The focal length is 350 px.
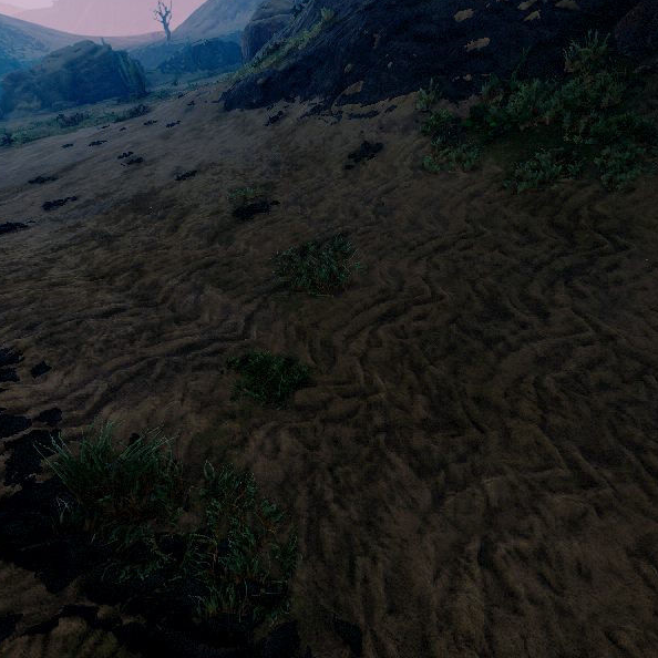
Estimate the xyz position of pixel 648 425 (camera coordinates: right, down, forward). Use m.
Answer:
(2.07, 0.62, 2.33)

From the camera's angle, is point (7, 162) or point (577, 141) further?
point (7, 162)

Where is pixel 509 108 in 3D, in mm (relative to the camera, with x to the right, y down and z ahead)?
(2874, -3535, 5623)

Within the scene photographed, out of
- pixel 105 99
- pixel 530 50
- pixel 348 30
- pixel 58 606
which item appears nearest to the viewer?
pixel 58 606

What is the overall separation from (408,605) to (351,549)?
1.06 feet

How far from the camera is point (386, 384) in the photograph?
2818 mm

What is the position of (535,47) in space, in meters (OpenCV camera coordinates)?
(3.77, -5.16, 6.41)

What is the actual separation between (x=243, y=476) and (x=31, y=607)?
3.27ft

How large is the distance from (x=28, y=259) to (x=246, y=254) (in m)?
3.61

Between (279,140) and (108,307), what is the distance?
7239 millimetres

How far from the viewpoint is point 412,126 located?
690 cm

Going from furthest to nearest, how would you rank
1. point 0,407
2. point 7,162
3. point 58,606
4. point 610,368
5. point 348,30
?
point 7,162, point 348,30, point 610,368, point 0,407, point 58,606

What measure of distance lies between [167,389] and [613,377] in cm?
336

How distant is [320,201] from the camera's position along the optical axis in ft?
20.0

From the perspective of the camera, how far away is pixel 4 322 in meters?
3.76

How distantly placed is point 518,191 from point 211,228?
15.4 feet

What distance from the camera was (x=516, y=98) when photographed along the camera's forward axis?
5.53 metres

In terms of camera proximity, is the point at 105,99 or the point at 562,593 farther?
the point at 105,99

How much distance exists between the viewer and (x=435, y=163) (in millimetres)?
5783

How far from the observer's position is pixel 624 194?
165 inches

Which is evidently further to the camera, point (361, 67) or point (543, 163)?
point (361, 67)

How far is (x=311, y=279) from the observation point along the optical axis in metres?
4.04

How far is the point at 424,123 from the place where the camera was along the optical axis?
268 inches
